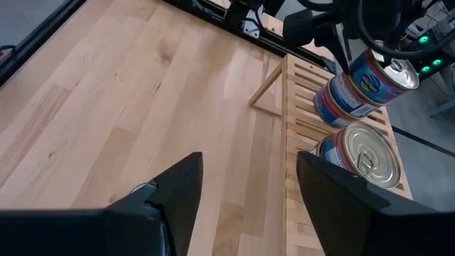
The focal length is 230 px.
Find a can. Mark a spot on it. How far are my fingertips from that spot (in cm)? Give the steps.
Where the fingertips would meet: pixel (248, 167), depth ~ 10.9 cm
Can: pixel (356, 149), depth ~ 28.9 cm
Ahead = object depth - fingertip depth = 28.9 - 10.9 = 18.0 cm
Right of the fingertips ~ 15.3 cm
Down from the fingertips ~ 0.9 cm
Straight-line distance = sqrt(ahead**2 + right**2 + down**2) = sqrt(18.0**2 + 15.3**2 + 0.9**2) = 23.6 cm
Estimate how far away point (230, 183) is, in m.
0.47
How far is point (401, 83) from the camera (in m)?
0.31
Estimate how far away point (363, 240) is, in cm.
6.3
